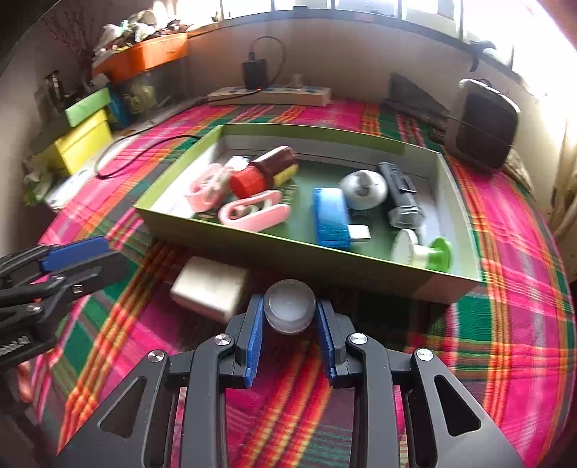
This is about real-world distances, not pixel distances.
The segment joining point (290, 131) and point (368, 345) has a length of 0.206 meters.
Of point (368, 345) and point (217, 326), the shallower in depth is point (368, 345).
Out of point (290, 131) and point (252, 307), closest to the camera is point (252, 307).
